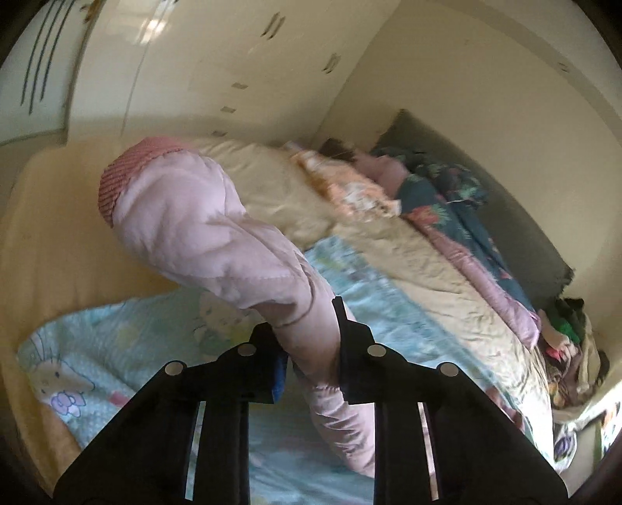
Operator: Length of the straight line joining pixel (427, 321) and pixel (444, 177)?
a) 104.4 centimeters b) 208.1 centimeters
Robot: a
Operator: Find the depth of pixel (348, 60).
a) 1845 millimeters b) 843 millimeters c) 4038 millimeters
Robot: a
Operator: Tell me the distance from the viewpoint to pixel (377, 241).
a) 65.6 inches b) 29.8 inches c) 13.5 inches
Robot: b
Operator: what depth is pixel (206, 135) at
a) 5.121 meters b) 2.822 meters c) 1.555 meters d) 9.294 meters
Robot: c
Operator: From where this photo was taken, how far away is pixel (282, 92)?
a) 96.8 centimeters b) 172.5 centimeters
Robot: b
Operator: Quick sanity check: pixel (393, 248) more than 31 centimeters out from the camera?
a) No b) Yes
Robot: b
